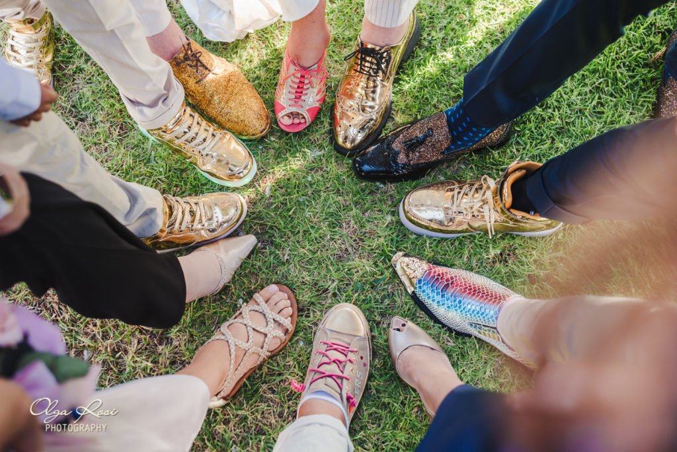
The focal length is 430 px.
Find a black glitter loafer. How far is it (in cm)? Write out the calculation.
Pixel: (418, 149)
Edge pixels: (353, 167), (511, 126)
Span in the image = √((511 − 353)² + (167 − 126)²) = 163 px
Real span ≈ 29.6 cm
Depth = focal length × real span ÷ span in the image = 430 × 29.6 ÷ 163 = 78.1 cm
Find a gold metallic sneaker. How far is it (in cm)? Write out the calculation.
Pixel: (473, 207)
Edge pixels: (399, 210), (560, 223)
Span in the image = √((560 − 399)² + (223 − 210)²) = 162 px
Real span ≈ 28.5 cm
Depth = focal length × real span ÷ span in the image = 430 × 28.5 ÷ 162 = 75.6 cm
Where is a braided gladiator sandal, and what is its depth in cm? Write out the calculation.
Pixel: (250, 343)
Edge pixels: (209, 406), (287, 288)
Span in the image = √((287 − 209)² + (406 − 288)²) = 141 px
Real span ≈ 24.3 cm
Depth = focal length × real span ÷ span in the image = 430 × 24.3 ÷ 141 = 74.1 cm
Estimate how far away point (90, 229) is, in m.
0.461
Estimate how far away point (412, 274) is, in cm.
77.4
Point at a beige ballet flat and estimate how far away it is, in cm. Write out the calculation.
Pixel: (406, 342)
Edge pixels: (400, 318), (431, 418)
Span in the image = √((431 − 400)² + (418 − 318)²) = 105 px
Real span ≈ 18.2 cm
Depth = focal length × real span ÷ span in the image = 430 × 18.2 ÷ 105 = 74.5 cm
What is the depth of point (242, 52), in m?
0.880
